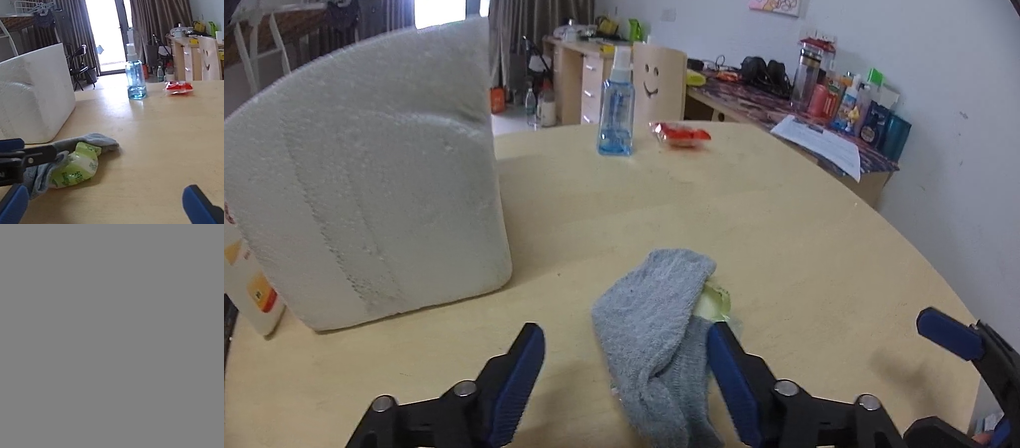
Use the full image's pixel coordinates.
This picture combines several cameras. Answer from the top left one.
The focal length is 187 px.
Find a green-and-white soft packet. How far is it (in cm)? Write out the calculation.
Location: (75, 170)
Endpoints: (59, 188), (98, 147)
Apparent span = √((98 - 59)² + (188 - 147)²) = 57 px
Actual span ≈ 7.0 cm
Depth = focal length · actual span / apparent span = 187 · 7.0 / 57 = 23.0 cm
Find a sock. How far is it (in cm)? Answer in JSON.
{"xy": [92, 139], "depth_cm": 23.7}
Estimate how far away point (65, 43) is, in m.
3.271
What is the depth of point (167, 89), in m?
0.407
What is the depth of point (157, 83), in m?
0.502
